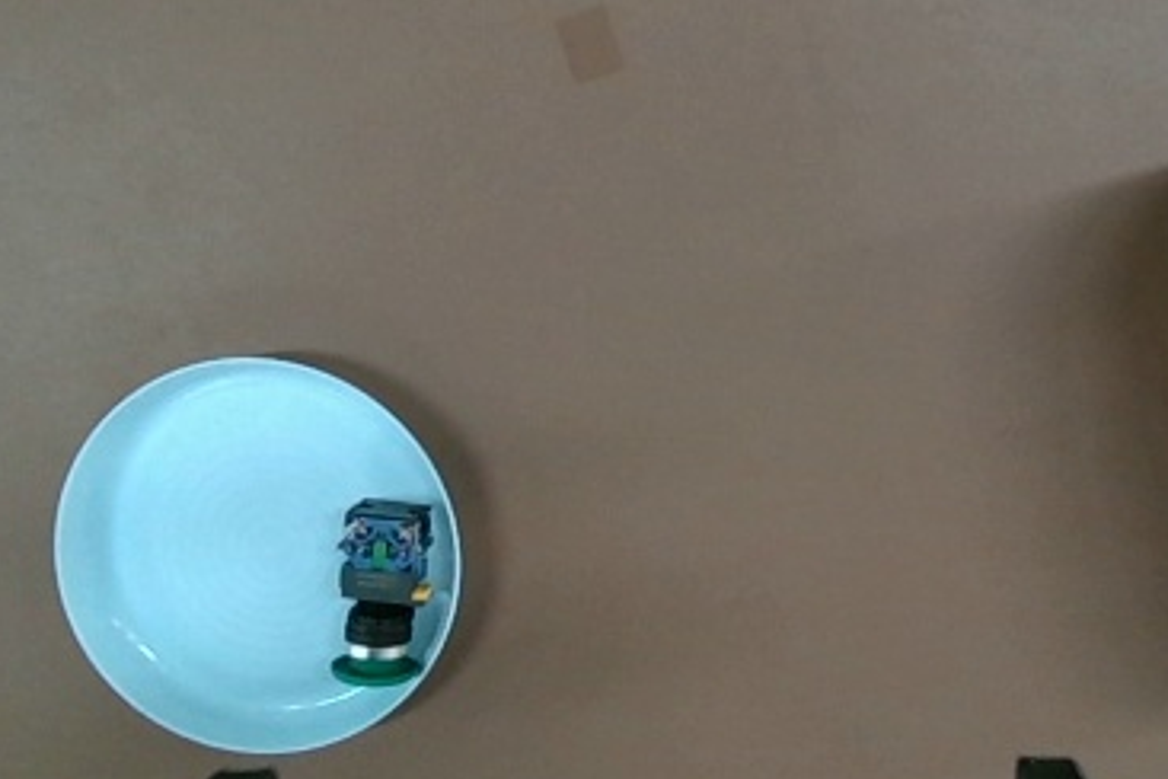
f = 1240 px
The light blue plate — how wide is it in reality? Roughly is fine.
18cm
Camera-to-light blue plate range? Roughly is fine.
57cm
